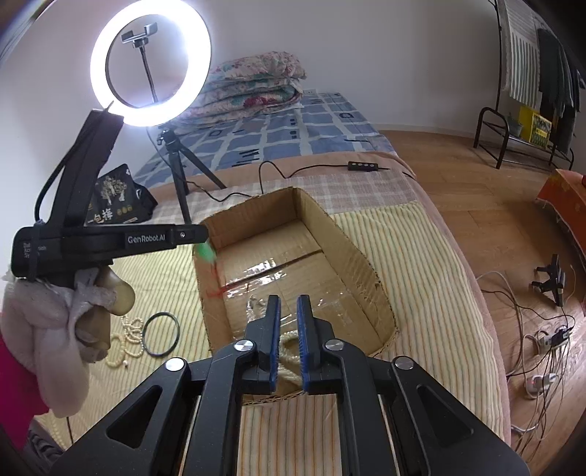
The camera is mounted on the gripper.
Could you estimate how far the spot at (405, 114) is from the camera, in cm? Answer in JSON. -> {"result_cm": 133}
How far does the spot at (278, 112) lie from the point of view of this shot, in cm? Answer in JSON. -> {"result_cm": 97}
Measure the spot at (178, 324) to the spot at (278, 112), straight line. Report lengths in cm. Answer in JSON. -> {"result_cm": 103}
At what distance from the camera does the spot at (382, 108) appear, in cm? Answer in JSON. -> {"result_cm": 132}
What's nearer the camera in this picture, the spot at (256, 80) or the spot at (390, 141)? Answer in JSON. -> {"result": "spot at (256, 80)"}
